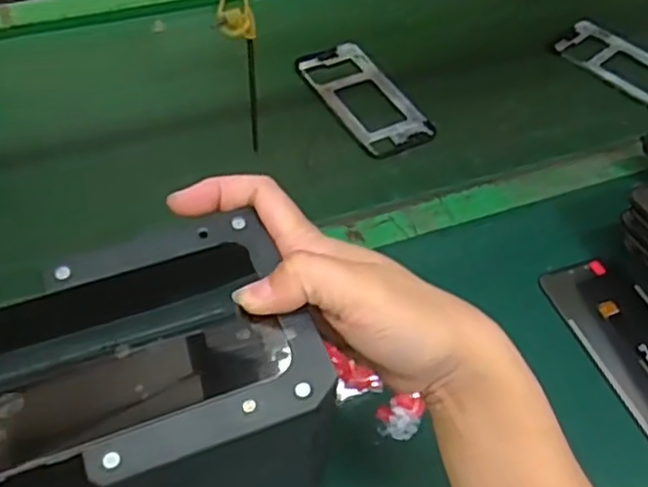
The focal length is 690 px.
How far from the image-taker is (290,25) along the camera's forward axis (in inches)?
30.41

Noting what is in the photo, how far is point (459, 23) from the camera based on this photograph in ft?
2.62

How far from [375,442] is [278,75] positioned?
0.40 metres

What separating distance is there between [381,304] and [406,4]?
61.4 cm

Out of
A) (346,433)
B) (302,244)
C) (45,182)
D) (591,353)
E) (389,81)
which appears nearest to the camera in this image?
(302,244)

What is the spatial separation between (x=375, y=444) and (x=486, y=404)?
5.86 inches

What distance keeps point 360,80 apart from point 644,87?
300mm

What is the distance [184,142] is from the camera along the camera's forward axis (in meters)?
0.66

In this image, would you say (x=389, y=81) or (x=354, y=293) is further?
(x=389, y=81)

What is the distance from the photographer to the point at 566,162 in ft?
2.04

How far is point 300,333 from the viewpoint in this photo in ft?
0.97

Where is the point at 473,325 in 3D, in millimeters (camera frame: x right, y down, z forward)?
(67, 37, 308)

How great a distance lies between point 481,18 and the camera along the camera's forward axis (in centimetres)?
80.0

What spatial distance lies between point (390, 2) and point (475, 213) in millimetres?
347

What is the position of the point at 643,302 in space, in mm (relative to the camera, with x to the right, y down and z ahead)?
(249, 46, 538)

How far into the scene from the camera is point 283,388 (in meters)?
0.28

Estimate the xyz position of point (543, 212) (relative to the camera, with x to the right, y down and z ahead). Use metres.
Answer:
(0.187, -0.027, 0.590)

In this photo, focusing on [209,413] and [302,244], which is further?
[302,244]

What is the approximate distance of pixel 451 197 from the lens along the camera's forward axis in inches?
23.53

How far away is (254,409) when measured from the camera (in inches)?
10.71

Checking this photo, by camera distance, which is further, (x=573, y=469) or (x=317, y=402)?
(x=573, y=469)

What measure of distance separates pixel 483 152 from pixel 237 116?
9.38 inches

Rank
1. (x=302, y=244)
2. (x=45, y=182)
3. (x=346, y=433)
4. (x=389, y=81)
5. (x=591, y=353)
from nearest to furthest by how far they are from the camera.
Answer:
(x=302, y=244), (x=346, y=433), (x=591, y=353), (x=45, y=182), (x=389, y=81)
